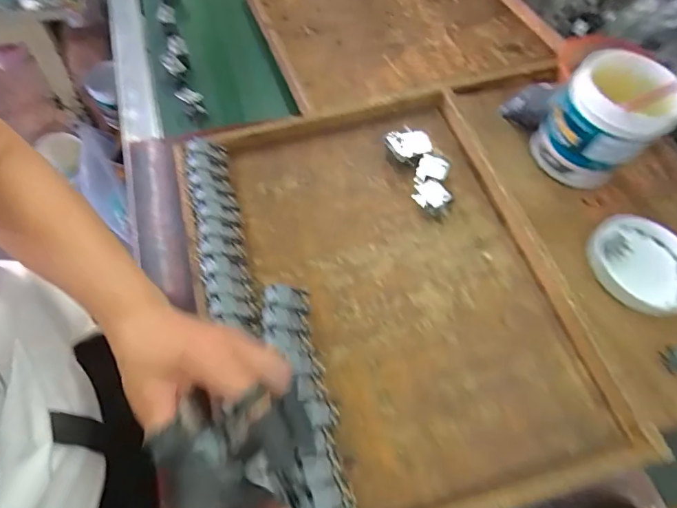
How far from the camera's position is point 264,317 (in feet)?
1.415

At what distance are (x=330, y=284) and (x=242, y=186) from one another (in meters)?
0.188

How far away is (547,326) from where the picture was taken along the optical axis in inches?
18.60

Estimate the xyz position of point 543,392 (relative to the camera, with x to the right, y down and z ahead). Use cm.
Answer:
(21.0, 14.1, 45.0)

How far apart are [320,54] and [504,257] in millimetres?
468

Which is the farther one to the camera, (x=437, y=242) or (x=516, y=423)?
(x=437, y=242)

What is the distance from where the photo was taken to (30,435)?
293 millimetres

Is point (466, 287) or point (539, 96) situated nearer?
point (466, 287)

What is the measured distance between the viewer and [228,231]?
493mm

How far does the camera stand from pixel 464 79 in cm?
67.0

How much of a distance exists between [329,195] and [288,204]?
2.18 inches

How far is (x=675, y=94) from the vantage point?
1.457 ft

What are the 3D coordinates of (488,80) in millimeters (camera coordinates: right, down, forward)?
(241, -281, 677)

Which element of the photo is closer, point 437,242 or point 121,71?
point 437,242

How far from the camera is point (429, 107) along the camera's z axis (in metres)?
0.603

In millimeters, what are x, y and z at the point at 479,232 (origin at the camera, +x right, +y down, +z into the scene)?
(175, -28, 532)

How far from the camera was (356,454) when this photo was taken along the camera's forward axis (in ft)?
1.418

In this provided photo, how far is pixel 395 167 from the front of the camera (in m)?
0.574

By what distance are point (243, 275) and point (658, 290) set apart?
0.489 meters

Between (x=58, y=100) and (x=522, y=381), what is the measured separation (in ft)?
3.166

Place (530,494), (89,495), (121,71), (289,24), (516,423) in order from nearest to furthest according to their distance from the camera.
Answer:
(89,495)
(530,494)
(516,423)
(121,71)
(289,24)

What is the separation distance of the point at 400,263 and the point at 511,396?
18.2 centimetres

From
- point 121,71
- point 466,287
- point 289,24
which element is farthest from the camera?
point 289,24
